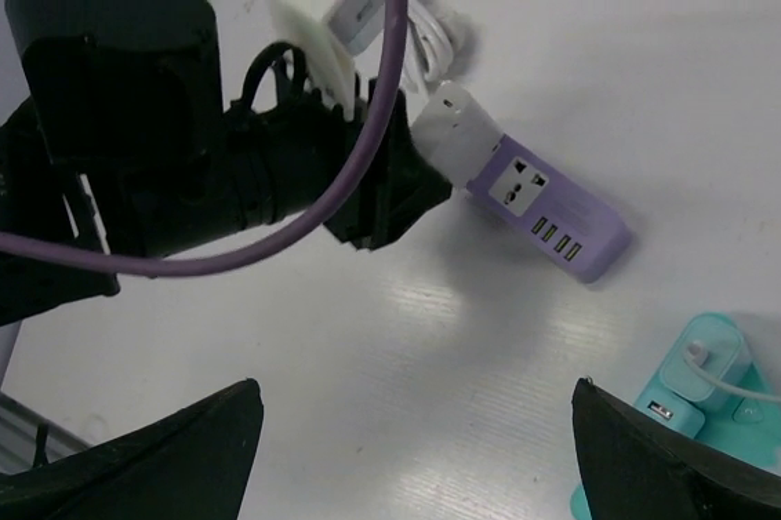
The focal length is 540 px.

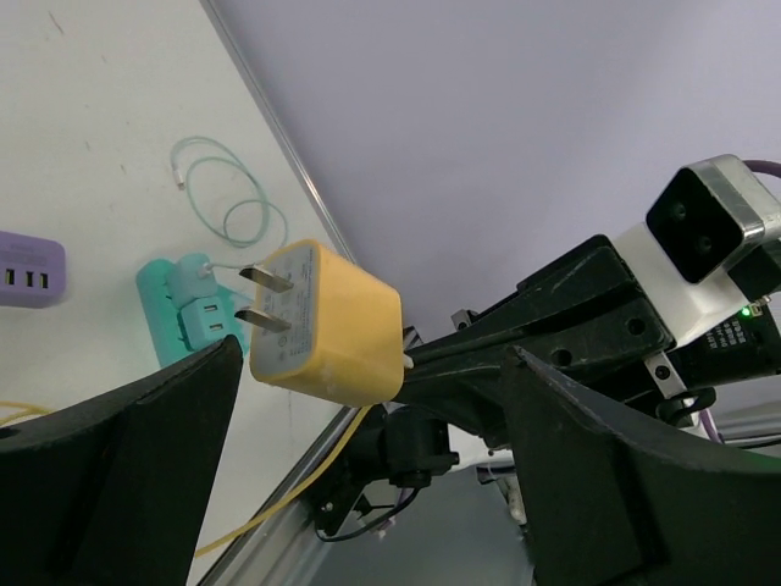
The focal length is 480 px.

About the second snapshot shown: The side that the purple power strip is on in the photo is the left.
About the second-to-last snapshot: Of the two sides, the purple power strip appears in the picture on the right.
